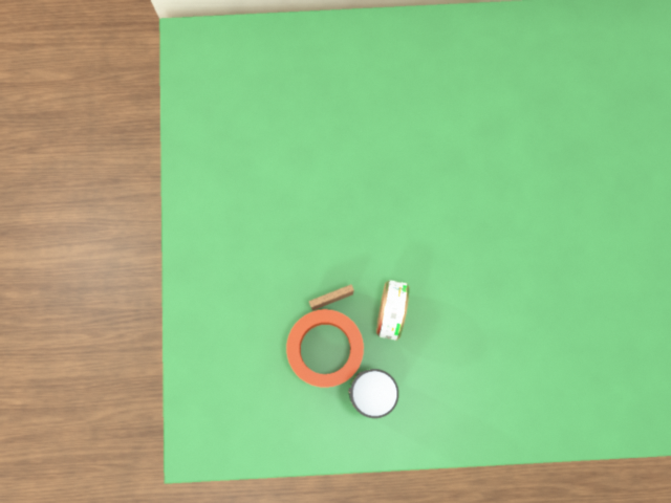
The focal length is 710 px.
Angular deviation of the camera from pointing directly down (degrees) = 10
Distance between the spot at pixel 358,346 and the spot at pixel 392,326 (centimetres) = 6.2
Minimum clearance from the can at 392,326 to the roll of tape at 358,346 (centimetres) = 2.2
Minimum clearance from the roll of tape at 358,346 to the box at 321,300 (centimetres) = 0.6
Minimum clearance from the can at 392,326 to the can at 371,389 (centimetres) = 4.8
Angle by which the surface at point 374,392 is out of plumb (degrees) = 90
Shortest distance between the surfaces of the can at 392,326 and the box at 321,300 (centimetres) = 4.4
